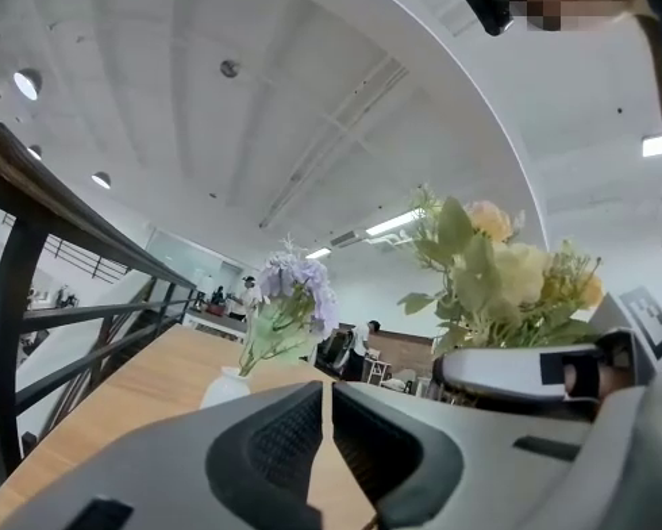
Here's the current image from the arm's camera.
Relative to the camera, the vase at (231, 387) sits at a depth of 0.19 m.
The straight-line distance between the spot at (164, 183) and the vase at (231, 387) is 6.35 m.
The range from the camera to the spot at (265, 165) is 3.60 m.
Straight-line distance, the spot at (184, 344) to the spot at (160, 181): 5.88 m.
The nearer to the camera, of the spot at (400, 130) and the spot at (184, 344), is the spot at (184, 344).
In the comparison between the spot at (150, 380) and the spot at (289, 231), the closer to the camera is the spot at (150, 380).
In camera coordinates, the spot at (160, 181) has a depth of 4.23 m.
